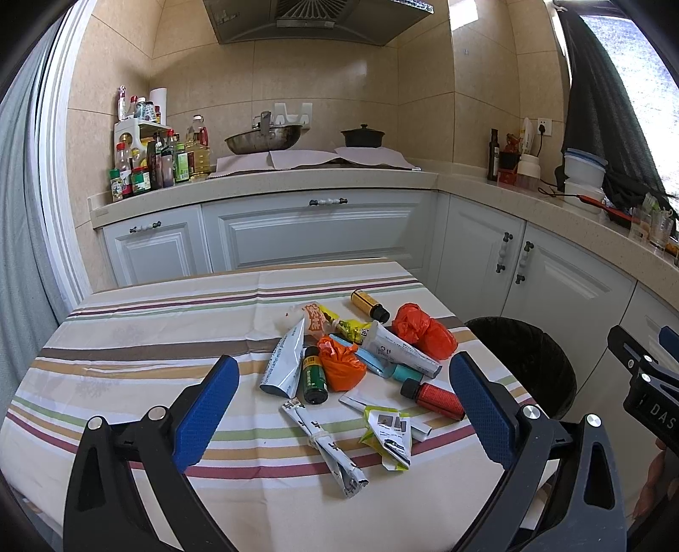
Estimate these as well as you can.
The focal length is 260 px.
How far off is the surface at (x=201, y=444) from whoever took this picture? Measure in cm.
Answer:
The surface at (x=201, y=444) sits about 6.8 cm away.
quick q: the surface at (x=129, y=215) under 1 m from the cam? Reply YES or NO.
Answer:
YES
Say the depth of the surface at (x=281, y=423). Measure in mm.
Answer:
Close to 217 mm.
